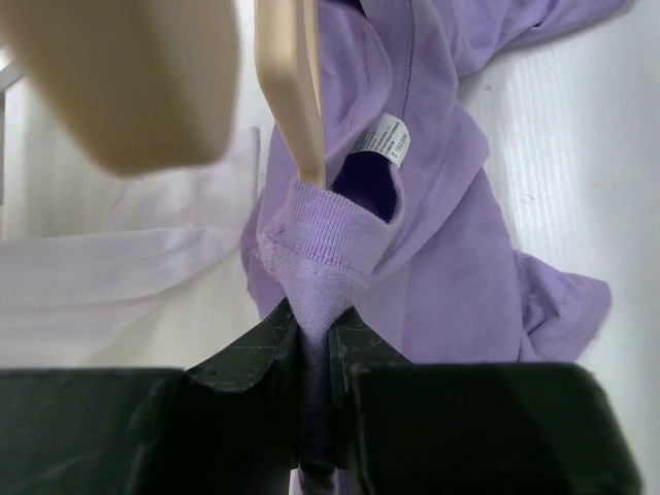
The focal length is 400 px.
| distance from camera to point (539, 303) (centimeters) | 25.4 |
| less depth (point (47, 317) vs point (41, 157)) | point (47, 317) |
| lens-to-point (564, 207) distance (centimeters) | 26.4 |
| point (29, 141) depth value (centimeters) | 49.5 |
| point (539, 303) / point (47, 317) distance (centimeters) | 31.5 |
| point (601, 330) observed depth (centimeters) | 25.2 |
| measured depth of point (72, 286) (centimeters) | 26.7 |
